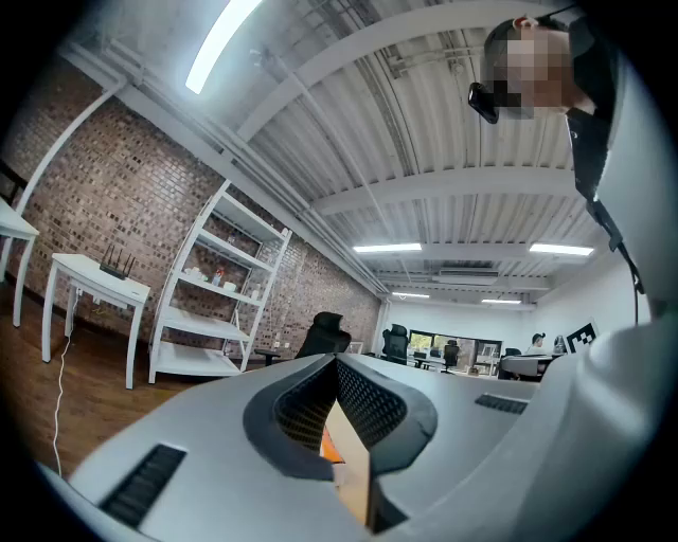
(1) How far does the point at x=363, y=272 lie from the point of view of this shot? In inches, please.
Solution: The point at x=363, y=272 sits about 181.5 in away.
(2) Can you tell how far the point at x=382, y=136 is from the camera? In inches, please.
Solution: About 56.0 in from the camera.
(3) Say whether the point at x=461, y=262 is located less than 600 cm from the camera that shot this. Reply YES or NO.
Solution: YES
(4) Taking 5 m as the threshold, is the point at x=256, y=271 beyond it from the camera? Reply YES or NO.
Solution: NO
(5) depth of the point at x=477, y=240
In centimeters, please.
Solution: The camera is 250.4 cm from the point at x=477, y=240.
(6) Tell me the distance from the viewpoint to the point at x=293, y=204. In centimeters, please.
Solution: I'd say 239.6 cm.
